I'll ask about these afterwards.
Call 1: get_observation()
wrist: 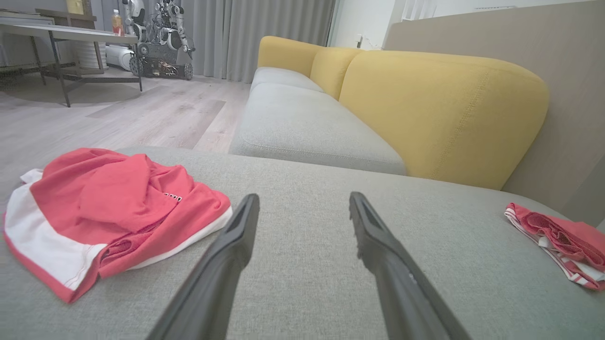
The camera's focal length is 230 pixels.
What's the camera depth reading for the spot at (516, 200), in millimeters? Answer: About 556mm.
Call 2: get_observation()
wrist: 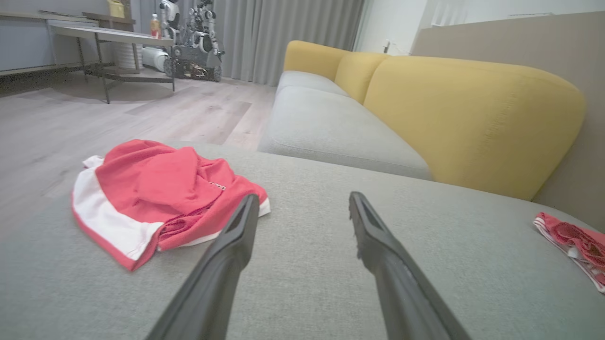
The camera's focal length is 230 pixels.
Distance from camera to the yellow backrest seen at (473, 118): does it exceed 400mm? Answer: Yep.
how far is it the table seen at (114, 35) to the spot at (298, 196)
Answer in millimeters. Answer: About 1973mm.
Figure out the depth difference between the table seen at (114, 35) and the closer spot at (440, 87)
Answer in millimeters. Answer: About 652mm.
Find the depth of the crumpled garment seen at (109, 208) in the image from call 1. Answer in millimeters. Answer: About 236mm.
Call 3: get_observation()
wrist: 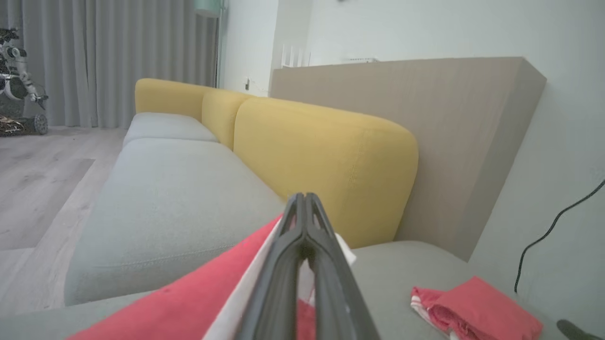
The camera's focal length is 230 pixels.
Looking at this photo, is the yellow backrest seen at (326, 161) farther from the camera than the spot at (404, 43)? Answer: Nope.
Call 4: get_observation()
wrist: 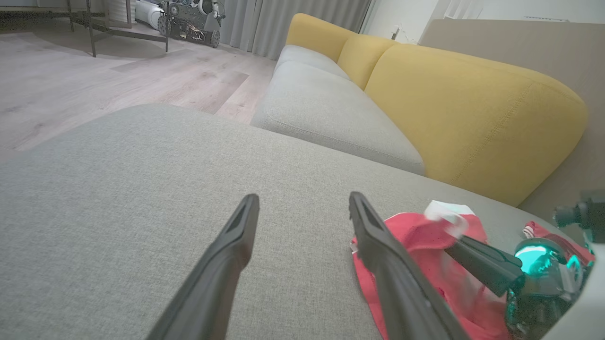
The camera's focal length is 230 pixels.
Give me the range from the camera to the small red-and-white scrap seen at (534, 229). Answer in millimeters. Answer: About 405mm.
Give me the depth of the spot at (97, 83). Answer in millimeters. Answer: About 1173mm.
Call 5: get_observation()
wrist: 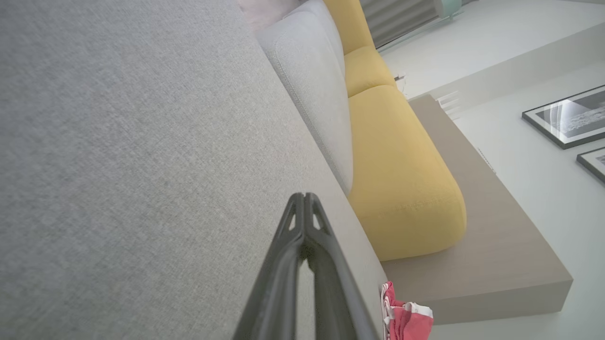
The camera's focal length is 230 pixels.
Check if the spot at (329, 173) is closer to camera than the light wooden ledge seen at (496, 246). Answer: Yep.
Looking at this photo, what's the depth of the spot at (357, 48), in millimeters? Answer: About 2532mm.
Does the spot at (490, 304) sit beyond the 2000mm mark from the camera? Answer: Nope.
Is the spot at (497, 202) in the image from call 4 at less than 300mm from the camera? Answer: Nope.
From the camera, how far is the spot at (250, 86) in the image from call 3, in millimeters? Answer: About 2088mm.
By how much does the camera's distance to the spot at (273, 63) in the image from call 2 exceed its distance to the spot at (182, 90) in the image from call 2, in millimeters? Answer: About 1163mm.
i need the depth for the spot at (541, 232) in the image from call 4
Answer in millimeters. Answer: About 398mm.
